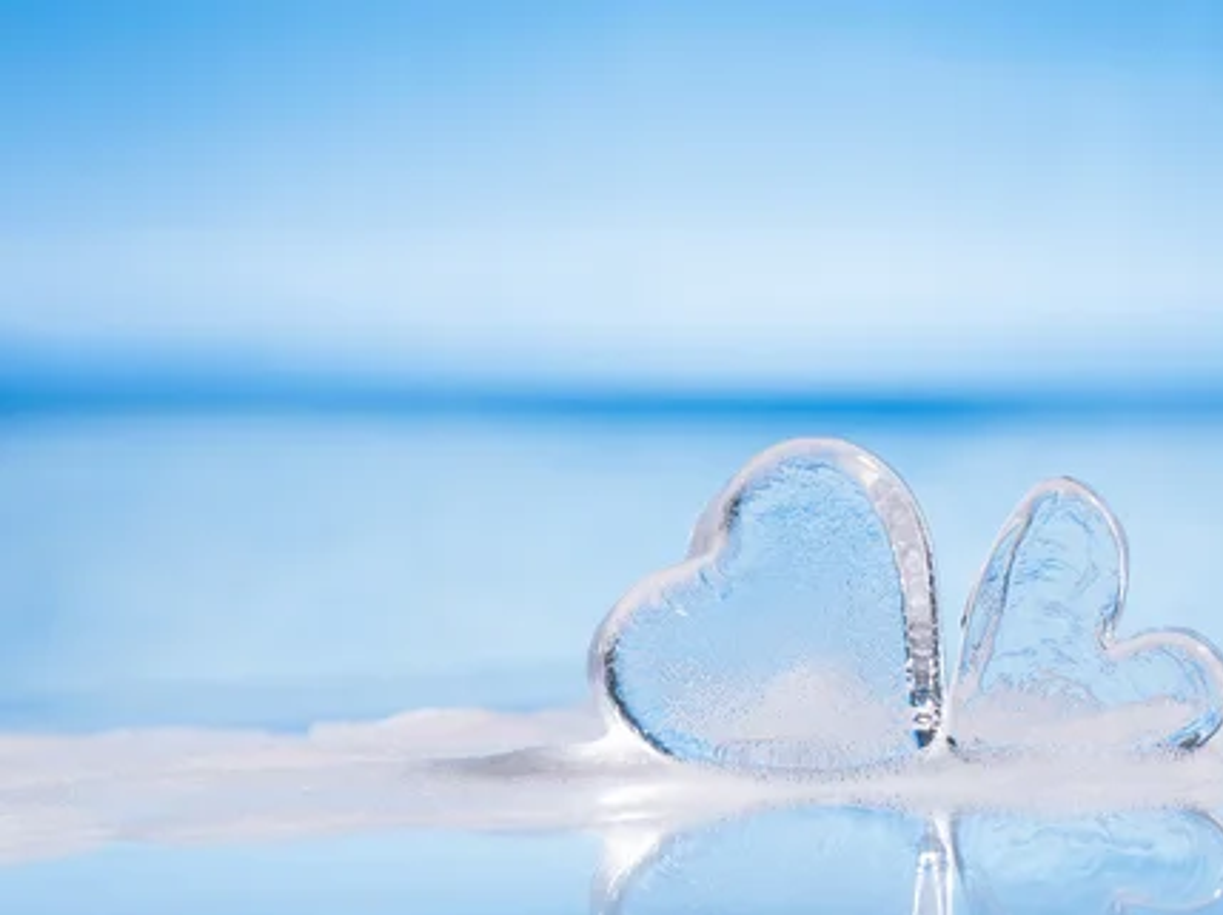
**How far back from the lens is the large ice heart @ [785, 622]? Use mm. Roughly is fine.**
417 mm.

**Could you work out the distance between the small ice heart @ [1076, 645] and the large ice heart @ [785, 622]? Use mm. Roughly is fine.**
41 mm.

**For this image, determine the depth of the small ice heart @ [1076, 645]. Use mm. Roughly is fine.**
427 mm.

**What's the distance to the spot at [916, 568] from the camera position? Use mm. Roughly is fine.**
419 mm.

